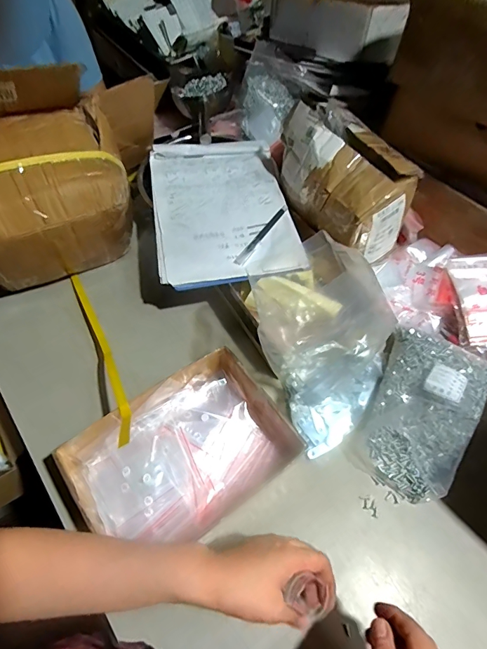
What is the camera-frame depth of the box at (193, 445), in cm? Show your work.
Edges: (87, 526), (274, 402)
Actual size across the line of sight ~ 28.4 cm
Size in pixels = sqrt((274 - 87)**2 + (526 - 402)**2) = 224 px
Focal length ~ 390 px
Depth = focal length * actual size / size in pixels = 390 * 28.4 / 224 = 49.4 cm
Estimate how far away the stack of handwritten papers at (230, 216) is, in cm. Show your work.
Edges: (156, 257), (307, 258)
Actual size across the line of sight ~ 24.8 cm
Size in pixels = sqrt((307 - 156)**2 + (258 - 257)**2) = 151 px
Depth = focal length * actual size / size in pixels = 390 * 24.8 / 151 = 64.1 cm
